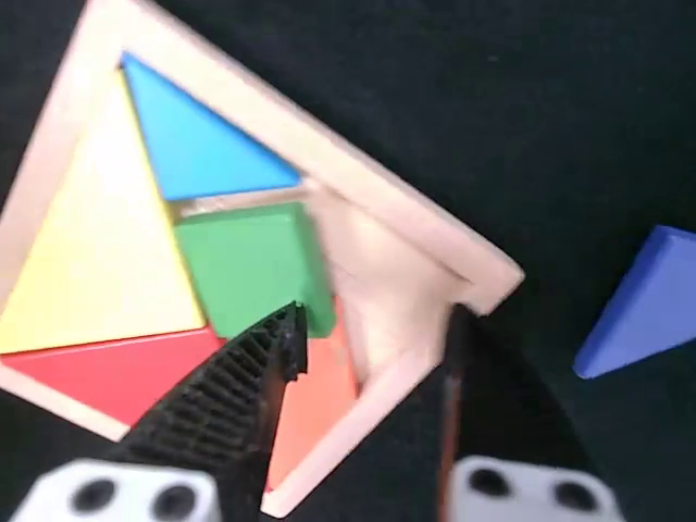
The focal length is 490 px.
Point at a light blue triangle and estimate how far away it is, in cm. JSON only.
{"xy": [200, 143], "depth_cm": 12.2}
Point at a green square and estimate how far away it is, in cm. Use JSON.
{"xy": [256, 268], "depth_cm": 13.4}
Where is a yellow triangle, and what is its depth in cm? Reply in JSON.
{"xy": [98, 261], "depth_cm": 13.9}
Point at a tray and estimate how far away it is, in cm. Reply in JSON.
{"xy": [435, 235], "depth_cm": 13.4}
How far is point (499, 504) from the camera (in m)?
0.072
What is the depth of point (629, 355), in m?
0.141
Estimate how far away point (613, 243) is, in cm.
13.6
